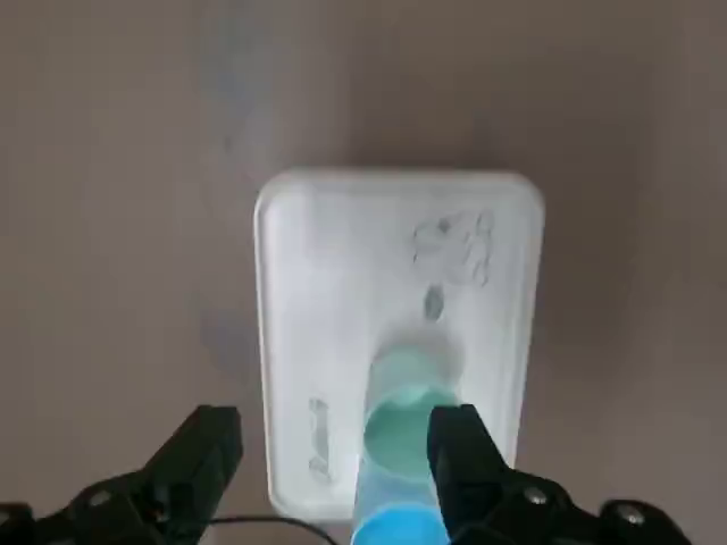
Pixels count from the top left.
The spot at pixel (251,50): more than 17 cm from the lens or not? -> Yes.
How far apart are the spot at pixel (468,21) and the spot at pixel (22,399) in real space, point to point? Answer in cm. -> 45.8 cm.
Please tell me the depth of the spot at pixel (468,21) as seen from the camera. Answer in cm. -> 30.9 cm.
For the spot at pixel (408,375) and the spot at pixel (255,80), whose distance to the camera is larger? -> The spot at pixel (408,375).
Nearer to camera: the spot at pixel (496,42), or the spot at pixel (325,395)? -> The spot at pixel (496,42).
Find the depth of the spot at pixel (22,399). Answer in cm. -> 36.0 cm.
